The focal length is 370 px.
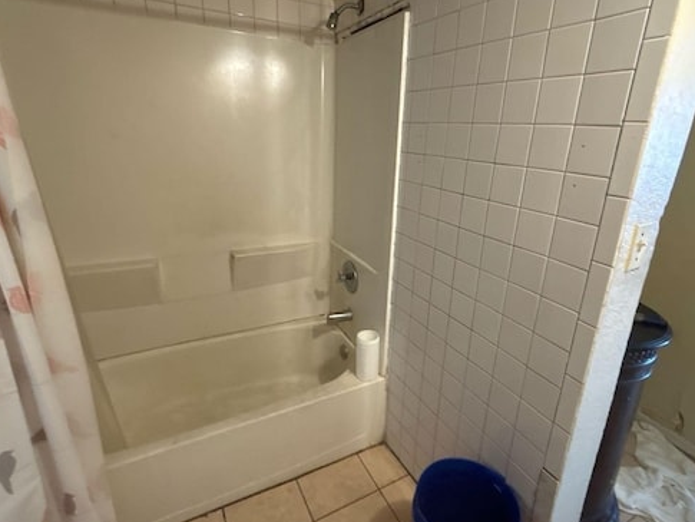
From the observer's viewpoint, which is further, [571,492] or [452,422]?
[452,422]

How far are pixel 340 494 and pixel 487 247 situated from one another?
1099 mm

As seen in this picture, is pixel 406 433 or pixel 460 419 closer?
pixel 460 419

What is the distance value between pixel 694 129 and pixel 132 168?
7.55 feet

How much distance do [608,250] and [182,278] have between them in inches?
66.1

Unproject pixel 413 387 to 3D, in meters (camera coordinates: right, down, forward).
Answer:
(0.25, 0.47, 1.38)

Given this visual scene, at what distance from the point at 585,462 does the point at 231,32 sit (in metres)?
1.91

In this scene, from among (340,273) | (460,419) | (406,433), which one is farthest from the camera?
(340,273)

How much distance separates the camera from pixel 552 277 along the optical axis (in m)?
0.80

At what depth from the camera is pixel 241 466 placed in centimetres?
137

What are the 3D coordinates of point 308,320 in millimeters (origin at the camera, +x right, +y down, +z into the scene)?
(-199, 322, 2053)

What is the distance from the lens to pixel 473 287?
102cm

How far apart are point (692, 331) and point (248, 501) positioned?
1.89 meters

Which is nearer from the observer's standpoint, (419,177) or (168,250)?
(419,177)

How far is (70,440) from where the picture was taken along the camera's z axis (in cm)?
100

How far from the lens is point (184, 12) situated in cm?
147

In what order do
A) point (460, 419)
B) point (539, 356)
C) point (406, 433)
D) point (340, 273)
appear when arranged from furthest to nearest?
1. point (340, 273)
2. point (406, 433)
3. point (460, 419)
4. point (539, 356)

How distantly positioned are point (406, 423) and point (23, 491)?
3.66 ft

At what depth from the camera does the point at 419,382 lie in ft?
4.38

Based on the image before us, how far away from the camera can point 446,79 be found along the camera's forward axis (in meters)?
1.03

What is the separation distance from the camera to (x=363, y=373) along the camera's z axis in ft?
4.96

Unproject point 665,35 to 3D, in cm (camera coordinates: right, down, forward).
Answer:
(53, -37, 55)

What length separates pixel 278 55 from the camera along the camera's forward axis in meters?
1.62
